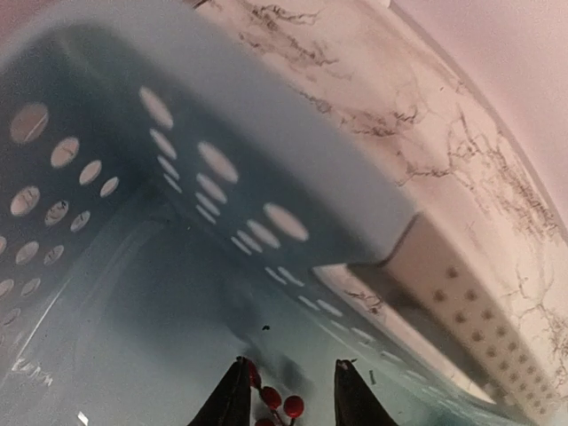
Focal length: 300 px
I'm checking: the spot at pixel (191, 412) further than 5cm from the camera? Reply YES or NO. YES
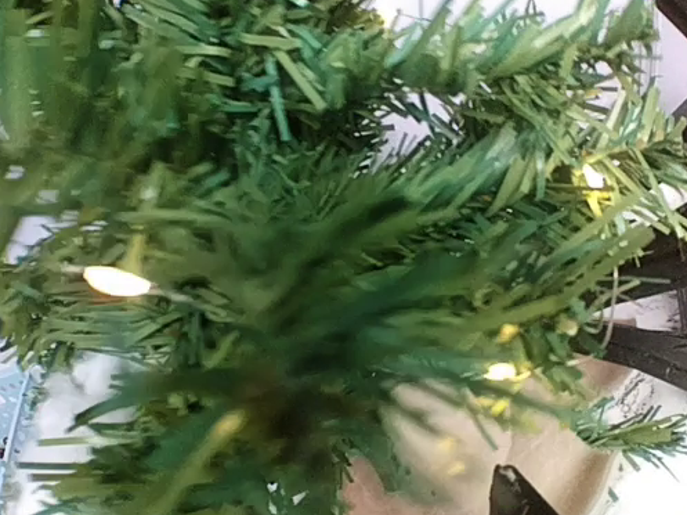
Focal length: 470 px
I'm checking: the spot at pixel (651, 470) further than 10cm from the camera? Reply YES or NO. YES
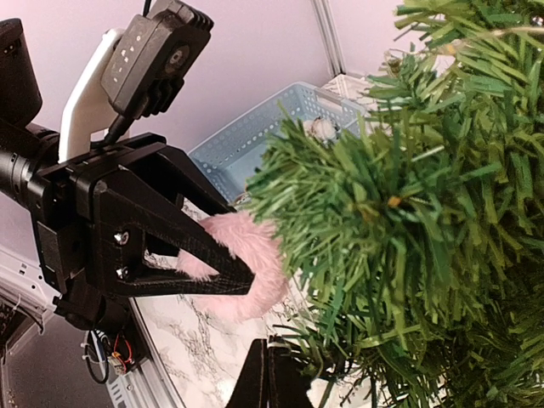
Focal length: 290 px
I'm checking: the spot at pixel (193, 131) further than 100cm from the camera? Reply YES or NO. NO
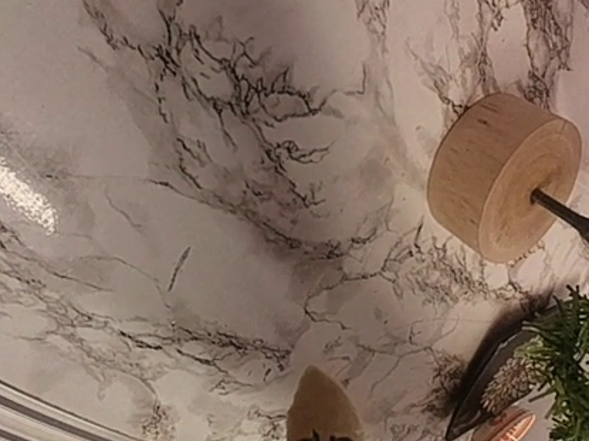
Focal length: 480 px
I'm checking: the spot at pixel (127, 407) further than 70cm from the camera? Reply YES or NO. NO
